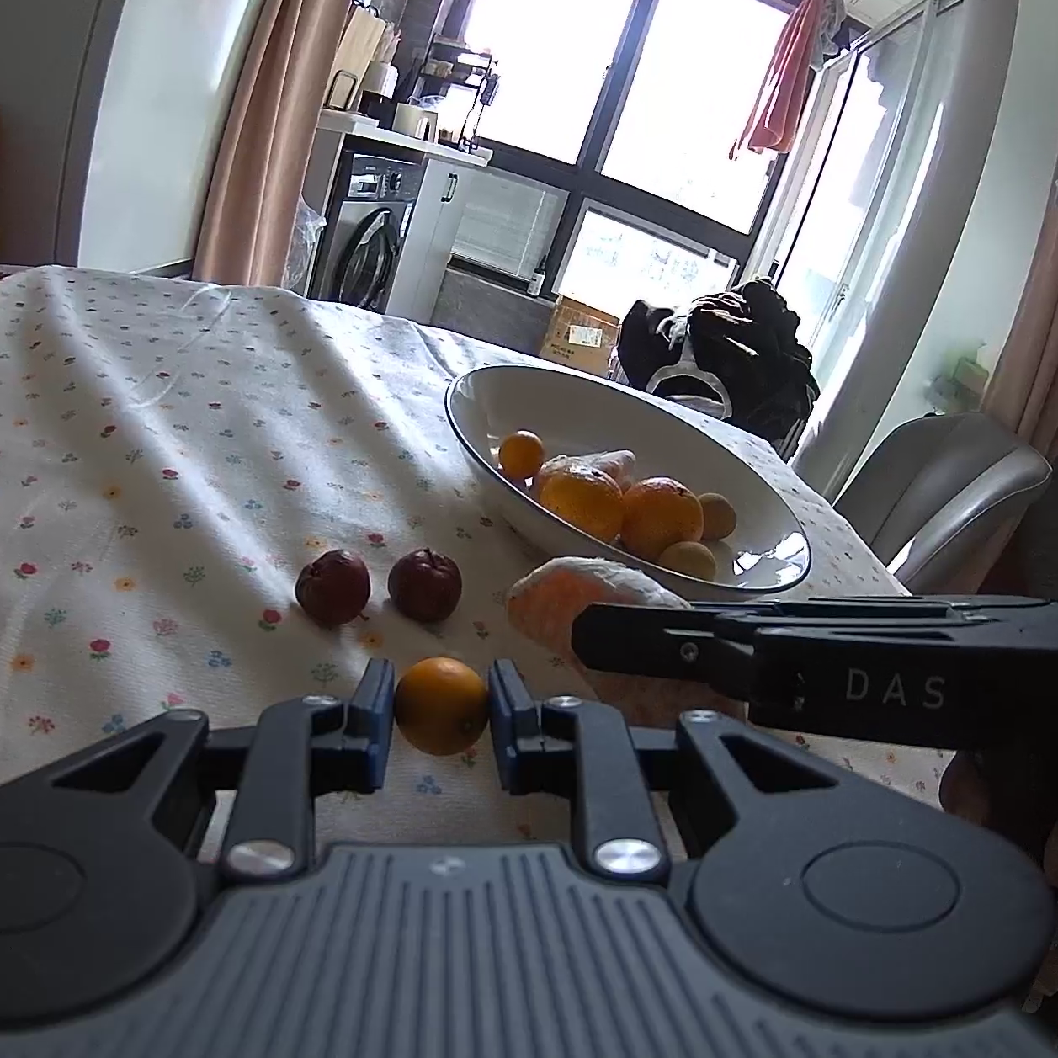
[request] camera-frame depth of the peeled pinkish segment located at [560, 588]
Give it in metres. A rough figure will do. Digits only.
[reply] 0.18
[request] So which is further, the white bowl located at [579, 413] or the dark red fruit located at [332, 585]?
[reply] white bowl
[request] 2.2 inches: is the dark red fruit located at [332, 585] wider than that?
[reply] No.
